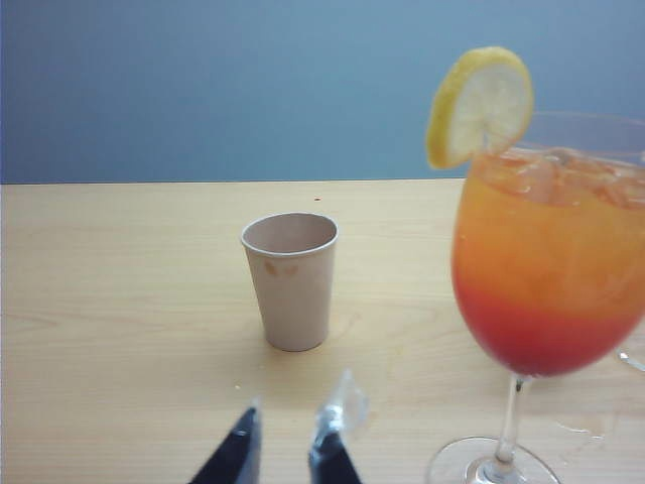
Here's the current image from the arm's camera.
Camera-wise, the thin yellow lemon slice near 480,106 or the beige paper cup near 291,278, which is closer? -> thin yellow lemon slice
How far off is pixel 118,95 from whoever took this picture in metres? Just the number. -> 0.676
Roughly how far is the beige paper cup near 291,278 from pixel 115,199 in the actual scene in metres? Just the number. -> 0.467
